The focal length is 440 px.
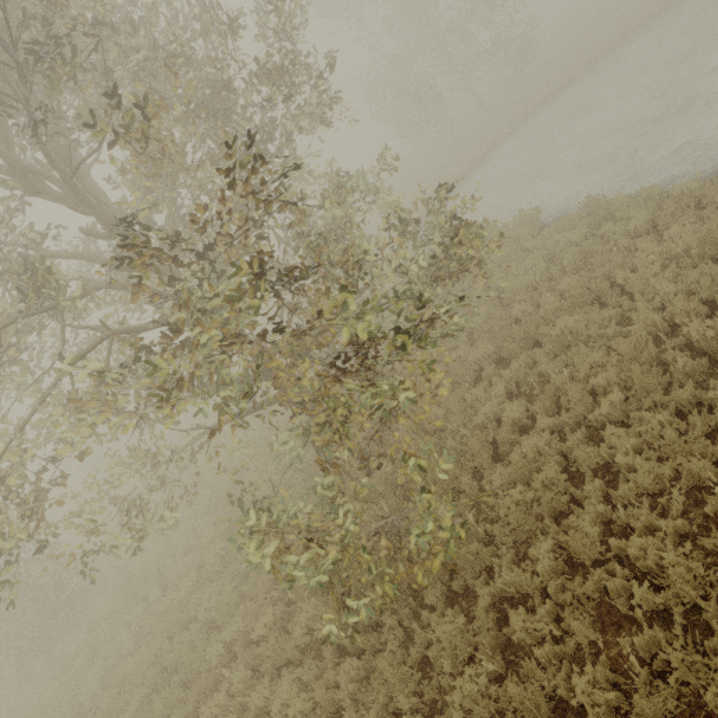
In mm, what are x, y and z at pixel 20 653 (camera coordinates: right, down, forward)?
(-11853, 10301, 15869)

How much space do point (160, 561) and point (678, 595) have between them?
14289 millimetres

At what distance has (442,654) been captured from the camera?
21.1 feet

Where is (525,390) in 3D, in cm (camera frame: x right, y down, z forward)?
(351, 66, 931)

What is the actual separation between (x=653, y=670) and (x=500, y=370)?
6246mm

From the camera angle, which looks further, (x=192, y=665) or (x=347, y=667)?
(x=192, y=665)

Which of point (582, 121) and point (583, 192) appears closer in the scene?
point (583, 192)

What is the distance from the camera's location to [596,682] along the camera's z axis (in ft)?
16.5

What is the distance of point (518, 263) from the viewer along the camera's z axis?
12353 mm

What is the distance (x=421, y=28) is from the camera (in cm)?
2606

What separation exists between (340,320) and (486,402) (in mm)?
4372

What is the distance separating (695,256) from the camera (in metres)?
8.60

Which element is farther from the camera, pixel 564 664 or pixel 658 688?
pixel 564 664

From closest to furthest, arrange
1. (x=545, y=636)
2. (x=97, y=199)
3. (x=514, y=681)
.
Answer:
1. (x=514, y=681)
2. (x=545, y=636)
3. (x=97, y=199)

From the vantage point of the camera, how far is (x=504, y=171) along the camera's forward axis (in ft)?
69.2

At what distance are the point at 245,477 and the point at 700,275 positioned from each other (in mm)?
13236

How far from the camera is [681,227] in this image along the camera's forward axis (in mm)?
9060

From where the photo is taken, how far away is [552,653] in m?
5.48

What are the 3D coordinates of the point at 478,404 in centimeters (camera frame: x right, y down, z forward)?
(256, 97, 947)

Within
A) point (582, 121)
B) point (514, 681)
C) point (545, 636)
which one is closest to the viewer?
point (514, 681)

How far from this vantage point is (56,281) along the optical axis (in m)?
5.97

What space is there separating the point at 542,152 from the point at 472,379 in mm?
14484
